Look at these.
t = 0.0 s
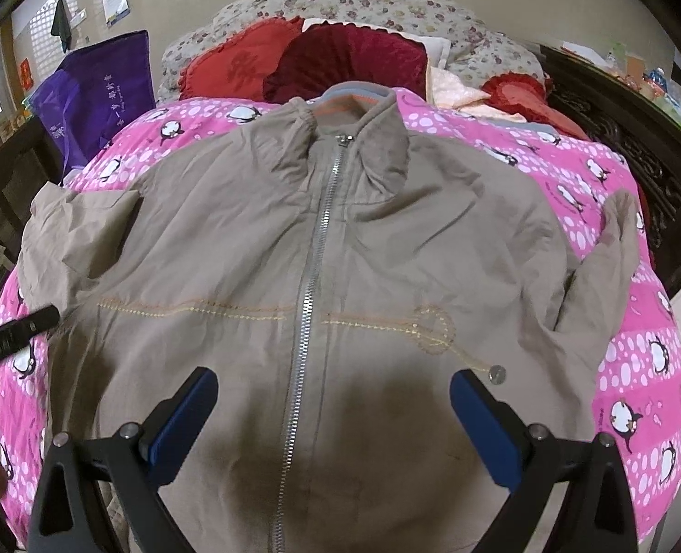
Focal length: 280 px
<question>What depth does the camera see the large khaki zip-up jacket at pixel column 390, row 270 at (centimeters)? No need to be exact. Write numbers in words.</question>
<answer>Twenty centimetres</answer>
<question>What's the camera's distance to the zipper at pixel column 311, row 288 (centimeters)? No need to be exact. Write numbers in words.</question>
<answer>Twenty centimetres</answer>
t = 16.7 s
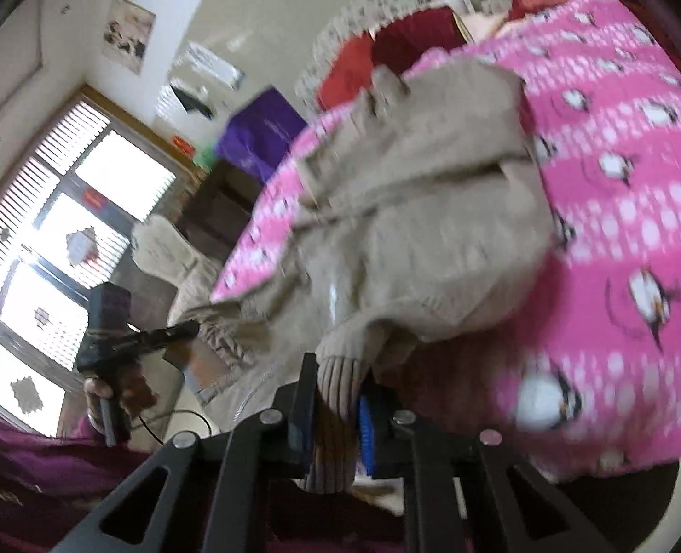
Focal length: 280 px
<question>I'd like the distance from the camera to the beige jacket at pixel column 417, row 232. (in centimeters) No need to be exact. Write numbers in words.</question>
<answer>Twenty-seven centimetres</answer>
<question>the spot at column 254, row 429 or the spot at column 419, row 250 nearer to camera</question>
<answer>The spot at column 254, row 429</answer>
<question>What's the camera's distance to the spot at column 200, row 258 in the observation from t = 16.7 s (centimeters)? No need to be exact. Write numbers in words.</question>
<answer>One hundred eighty-two centimetres</answer>
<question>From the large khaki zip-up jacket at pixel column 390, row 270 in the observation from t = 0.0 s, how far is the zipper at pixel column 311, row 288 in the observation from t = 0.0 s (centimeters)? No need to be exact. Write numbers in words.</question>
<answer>Six centimetres</answer>
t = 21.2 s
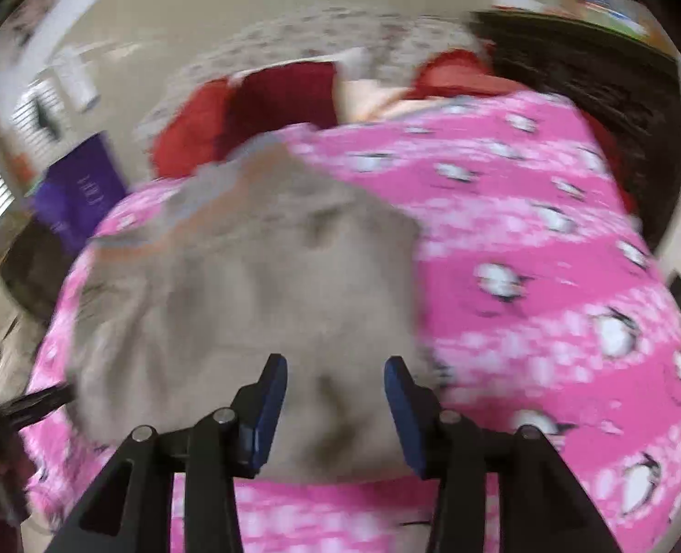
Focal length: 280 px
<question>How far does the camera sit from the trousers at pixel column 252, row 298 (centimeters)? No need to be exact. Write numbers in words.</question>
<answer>Twenty-two centimetres</answer>
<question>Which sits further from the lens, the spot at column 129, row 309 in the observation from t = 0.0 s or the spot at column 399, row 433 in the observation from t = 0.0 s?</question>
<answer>The spot at column 129, row 309 in the observation from t = 0.0 s</answer>
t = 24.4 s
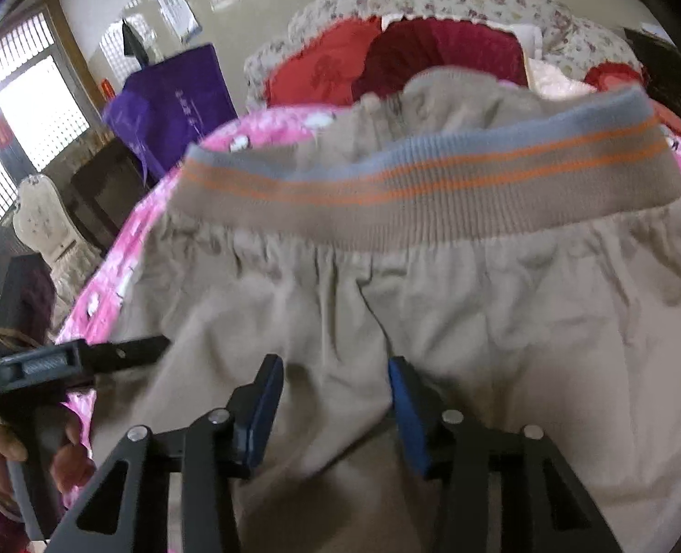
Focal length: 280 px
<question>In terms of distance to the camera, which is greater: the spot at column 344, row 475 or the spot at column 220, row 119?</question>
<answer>The spot at column 220, row 119</answer>
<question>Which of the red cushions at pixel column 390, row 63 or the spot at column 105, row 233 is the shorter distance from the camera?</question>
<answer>The red cushions at pixel column 390, row 63</answer>
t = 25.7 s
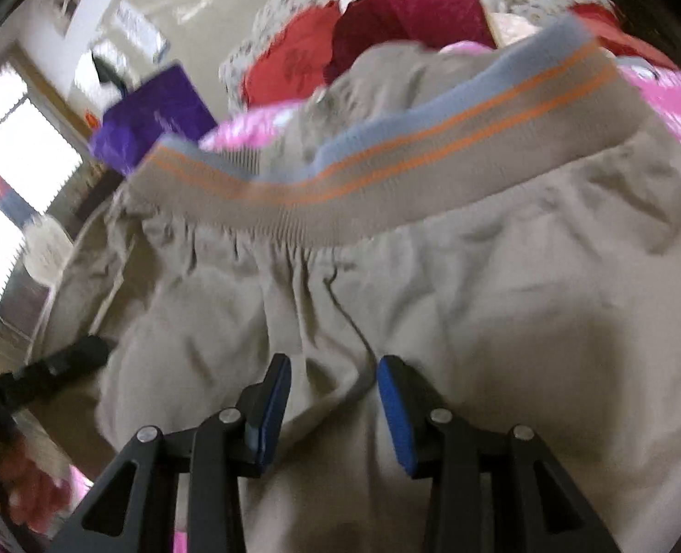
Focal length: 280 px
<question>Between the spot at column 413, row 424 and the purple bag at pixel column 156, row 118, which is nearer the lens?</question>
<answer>The spot at column 413, row 424</answer>
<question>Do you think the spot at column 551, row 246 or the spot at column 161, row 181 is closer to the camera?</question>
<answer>The spot at column 551, row 246</answer>
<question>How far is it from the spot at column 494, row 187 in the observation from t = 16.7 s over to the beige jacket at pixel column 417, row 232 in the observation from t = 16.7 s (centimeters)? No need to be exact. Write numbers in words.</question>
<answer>Ten centimetres</answer>
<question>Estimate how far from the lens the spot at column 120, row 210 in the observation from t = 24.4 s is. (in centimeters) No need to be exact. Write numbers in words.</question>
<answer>One hundred thirty-eight centimetres</answer>
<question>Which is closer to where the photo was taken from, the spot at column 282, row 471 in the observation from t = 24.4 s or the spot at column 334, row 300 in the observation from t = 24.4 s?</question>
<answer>The spot at column 282, row 471 in the observation from t = 24.4 s</answer>
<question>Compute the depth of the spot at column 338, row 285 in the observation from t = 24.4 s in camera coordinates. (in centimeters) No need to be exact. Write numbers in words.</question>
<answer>Fourteen centimetres</answer>
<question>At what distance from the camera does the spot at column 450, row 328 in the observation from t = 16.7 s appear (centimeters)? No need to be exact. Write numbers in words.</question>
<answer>Eleven centimetres</answer>
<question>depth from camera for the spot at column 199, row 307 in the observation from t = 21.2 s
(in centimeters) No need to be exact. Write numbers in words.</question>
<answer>Twenty-three centimetres</answer>
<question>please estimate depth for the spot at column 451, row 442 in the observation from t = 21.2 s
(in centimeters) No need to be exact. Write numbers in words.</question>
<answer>Six centimetres</answer>
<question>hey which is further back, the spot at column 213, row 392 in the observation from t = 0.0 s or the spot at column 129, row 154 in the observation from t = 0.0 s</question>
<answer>The spot at column 129, row 154 in the observation from t = 0.0 s</answer>
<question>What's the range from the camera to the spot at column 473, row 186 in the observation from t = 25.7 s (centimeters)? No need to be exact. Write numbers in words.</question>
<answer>Eleven centimetres</answer>
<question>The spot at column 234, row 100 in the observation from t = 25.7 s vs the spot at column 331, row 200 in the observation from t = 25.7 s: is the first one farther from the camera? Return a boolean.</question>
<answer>True</answer>
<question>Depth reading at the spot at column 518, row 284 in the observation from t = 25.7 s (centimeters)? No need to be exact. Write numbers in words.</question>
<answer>Nine centimetres</answer>
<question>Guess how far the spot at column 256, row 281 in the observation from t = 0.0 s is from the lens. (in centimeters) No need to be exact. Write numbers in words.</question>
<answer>Nineteen centimetres</answer>
